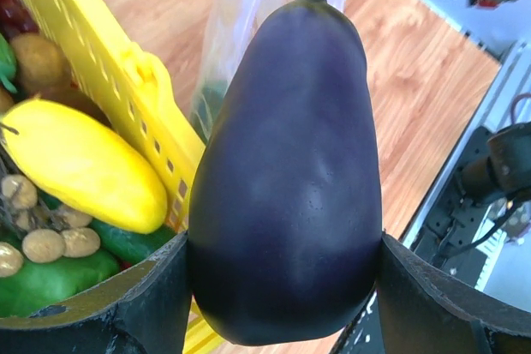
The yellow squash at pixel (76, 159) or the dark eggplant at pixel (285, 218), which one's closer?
Comparing the dark eggplant at pixel (285, 218) with the yellow squash at pixel (76, 159), the nearer to the camera is the dark eggplant.

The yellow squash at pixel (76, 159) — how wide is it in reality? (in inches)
The physical width of the yellow squash at pixel (76, 159) comes out to 2.2 inches.

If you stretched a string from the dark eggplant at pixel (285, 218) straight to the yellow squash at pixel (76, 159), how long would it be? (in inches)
A string stretched from the dark eggplant at pixel (285, 218) to the yellow squash at pixel (76, 159) would measure 7.3 inches.

